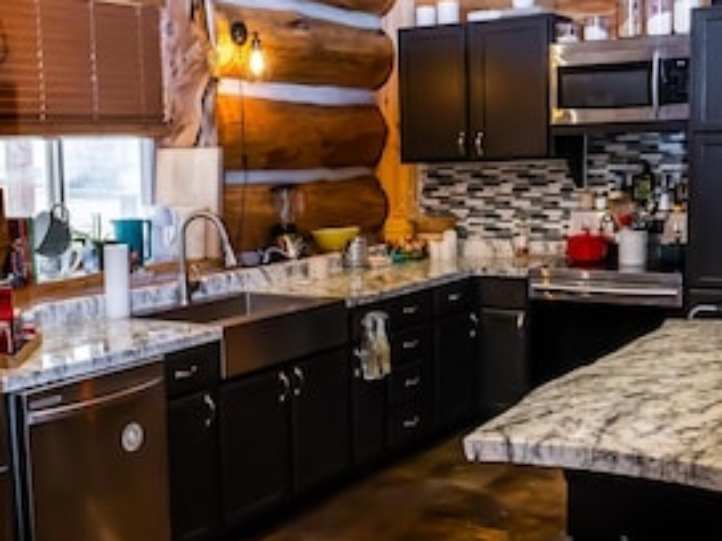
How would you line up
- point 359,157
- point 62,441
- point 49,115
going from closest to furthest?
point 62,441 → point 49,115 → point 359,157

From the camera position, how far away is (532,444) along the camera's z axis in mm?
2309

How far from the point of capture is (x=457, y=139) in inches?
231

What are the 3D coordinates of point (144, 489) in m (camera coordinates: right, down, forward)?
(-0.72, 0.73, 3.59)

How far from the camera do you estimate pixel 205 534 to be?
13.0ft

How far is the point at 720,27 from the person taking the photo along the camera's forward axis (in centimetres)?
506

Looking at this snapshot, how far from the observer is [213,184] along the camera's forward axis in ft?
16.0

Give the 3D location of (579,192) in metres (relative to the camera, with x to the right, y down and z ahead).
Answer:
(1.19, -0.42, 6.02)

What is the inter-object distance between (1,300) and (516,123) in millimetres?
3076

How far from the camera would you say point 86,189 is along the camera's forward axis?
456 cm

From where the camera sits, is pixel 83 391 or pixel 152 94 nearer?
pixel 83 391

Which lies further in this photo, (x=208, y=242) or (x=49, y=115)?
(x=208, y=242)

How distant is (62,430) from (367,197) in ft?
10.4

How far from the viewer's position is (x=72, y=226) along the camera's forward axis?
4.45 meters

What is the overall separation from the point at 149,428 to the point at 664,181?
3.33 m

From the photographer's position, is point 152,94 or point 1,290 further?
point 152,94

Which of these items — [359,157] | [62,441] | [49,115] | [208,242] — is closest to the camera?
[62,441]

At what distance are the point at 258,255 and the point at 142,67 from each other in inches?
43.9

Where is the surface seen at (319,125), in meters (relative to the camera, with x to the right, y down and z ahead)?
(-0.21, -0.74, 5.64)

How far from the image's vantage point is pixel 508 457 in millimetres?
2310

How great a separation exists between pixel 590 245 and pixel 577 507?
10.5 ft

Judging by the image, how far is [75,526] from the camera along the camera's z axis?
3331 mm

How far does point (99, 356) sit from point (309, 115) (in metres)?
2.49
